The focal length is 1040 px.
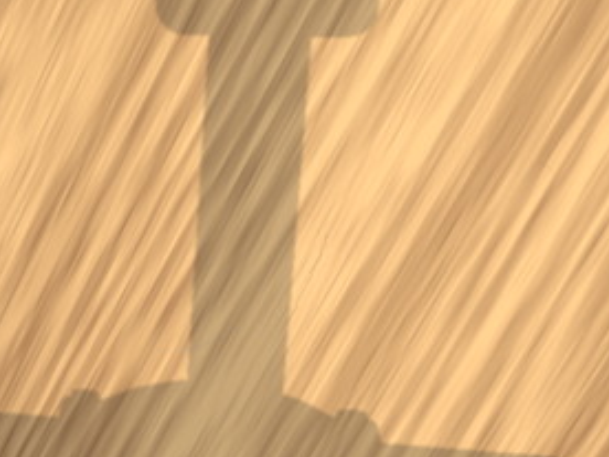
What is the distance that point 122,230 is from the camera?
0.161 m

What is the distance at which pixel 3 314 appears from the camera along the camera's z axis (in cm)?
16.4

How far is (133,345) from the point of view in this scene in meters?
0.162

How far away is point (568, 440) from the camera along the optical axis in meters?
0.155

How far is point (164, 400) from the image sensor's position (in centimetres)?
16.2

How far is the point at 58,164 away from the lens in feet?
0.529
